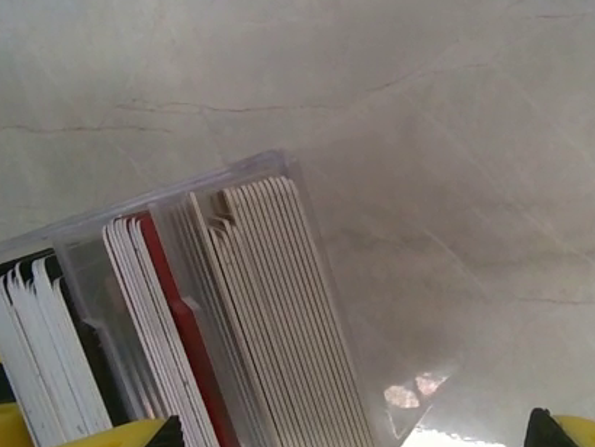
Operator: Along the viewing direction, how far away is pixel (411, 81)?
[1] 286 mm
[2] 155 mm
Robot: [2]
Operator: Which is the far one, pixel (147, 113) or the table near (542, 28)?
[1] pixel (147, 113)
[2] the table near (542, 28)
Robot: [1]
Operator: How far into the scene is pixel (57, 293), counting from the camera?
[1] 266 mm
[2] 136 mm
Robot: [2]
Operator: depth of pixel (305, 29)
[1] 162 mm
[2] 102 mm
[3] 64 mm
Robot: [1]
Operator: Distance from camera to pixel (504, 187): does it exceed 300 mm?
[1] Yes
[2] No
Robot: [2]
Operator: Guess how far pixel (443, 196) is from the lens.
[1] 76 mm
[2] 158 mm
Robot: [2]
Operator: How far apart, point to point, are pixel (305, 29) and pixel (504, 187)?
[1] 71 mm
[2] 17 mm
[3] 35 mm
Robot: [1]
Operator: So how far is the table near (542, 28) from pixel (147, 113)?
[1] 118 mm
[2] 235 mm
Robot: [1]
